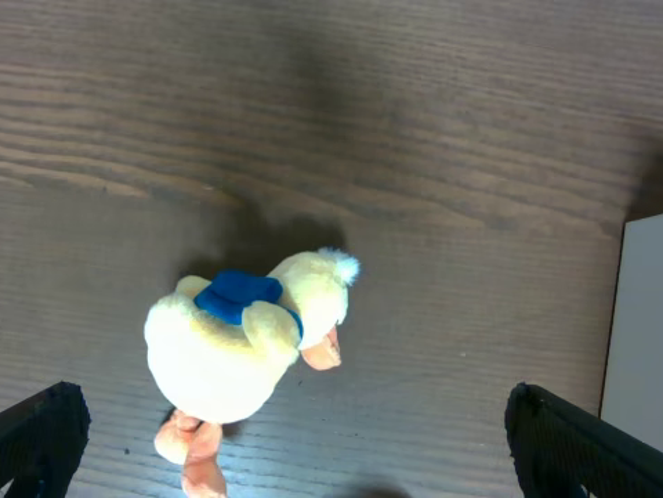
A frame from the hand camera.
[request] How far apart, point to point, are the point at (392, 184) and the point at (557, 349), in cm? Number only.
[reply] 15.1
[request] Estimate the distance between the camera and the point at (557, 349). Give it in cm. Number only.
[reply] 30.4
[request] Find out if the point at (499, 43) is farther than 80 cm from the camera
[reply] no
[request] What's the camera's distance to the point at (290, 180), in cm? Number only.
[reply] 29.3
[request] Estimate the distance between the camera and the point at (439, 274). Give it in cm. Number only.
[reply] 29.9
